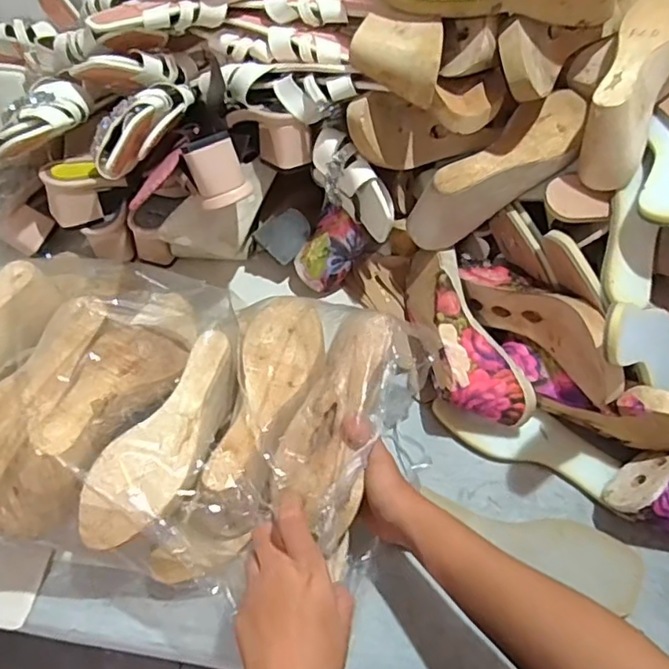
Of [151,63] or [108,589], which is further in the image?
[151,63]

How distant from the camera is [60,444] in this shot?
453 mm

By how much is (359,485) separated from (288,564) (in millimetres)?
115

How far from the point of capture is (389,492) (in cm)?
48.0

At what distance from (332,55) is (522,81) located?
21.9 centimetres

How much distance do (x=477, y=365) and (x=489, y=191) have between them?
0.182 m

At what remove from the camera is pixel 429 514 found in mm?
467

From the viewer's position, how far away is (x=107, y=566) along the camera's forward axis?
54.6 cm

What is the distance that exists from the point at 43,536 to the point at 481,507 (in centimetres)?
39.6

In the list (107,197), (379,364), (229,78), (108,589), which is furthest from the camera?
(107,197)

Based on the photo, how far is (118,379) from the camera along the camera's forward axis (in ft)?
1.712

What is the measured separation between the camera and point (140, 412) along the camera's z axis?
0.490 m

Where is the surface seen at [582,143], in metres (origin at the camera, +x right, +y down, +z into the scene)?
(0.251, -0.193, 0.568)

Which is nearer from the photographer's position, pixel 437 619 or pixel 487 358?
pixel 437 619

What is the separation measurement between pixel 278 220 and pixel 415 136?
0.608 ft

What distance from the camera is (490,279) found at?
62.5 cm

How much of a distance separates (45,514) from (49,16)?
2.204ft

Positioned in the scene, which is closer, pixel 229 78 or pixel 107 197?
pixel 229 78

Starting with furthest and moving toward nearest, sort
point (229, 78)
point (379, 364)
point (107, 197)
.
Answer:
1. point (107, 197)
2. point (229, 78)
3. point (379, 364)

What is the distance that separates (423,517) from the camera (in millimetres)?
467

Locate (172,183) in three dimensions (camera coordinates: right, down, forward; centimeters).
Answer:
(-18.7, -17.6, 67.2)

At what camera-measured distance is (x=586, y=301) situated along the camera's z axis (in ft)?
1.815

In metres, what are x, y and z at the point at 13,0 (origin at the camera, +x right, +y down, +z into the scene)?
(-0.440, -0.459, 0.794)
